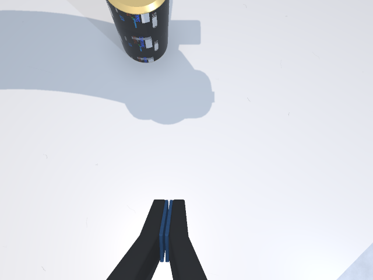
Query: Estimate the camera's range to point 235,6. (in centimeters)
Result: 34.8
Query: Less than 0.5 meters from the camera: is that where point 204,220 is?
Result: yes
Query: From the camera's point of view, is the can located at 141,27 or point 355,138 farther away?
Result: point 355,138
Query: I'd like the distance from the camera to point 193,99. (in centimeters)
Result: 33.2
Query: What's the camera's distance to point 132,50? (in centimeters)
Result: 29.0
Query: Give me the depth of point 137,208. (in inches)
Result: 12.3
